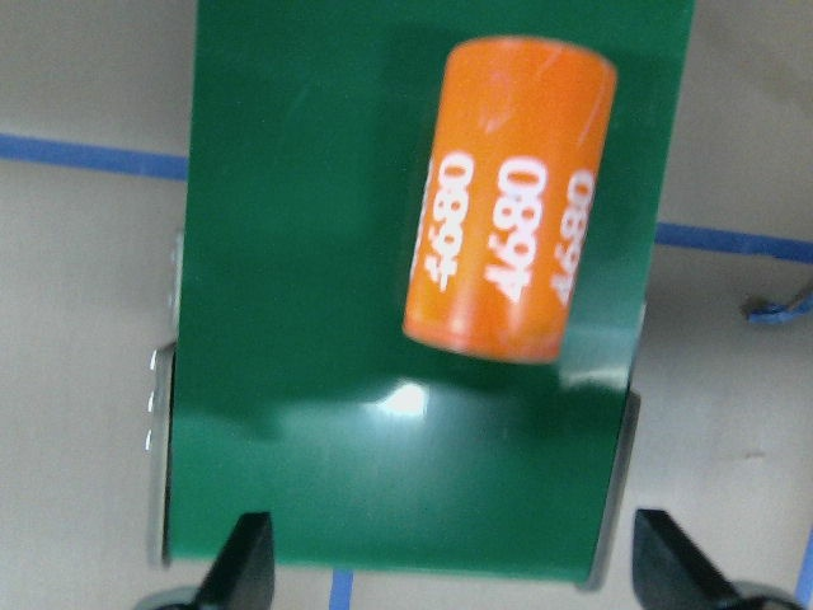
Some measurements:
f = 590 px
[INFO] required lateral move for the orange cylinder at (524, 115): right
